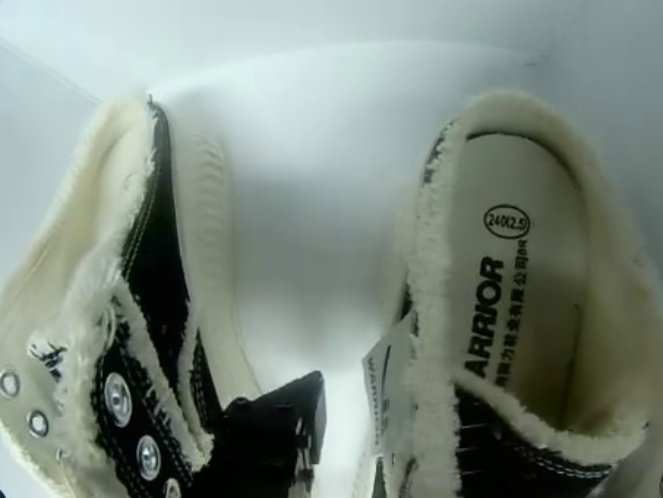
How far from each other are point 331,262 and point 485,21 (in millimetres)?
147

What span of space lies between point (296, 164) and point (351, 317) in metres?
0.072

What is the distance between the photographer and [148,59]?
163 millimetres

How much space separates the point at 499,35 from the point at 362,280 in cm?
15.0

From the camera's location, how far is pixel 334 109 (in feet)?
0.448

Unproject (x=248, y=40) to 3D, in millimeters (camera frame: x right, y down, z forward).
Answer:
(-52, -123, 147)

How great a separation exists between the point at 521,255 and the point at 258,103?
0.461ft

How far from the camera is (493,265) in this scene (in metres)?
0.106

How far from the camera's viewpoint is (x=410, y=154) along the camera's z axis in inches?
5.09

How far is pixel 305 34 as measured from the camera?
0.134 meters

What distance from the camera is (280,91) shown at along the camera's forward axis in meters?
0.142

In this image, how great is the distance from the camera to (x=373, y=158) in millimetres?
132

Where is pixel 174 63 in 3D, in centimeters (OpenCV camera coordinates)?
(-10.4, -12.0, 15.6)

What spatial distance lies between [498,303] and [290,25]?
0.166 meters

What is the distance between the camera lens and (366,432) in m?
0.121

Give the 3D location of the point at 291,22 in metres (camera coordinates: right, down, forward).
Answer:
(-0.024, -0.118, 0.129)

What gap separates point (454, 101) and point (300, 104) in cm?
7.4

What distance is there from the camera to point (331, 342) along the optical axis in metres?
0.127
